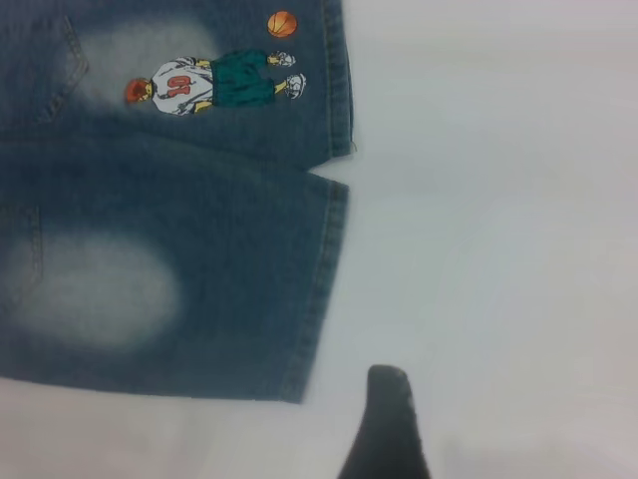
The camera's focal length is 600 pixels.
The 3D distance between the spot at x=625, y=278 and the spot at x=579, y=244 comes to 4.2 cm.
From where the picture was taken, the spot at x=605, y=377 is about 45.4 cm away.
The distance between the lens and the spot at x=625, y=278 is 47.3 cm.
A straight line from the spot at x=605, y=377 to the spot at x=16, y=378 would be 46.2 cm long.
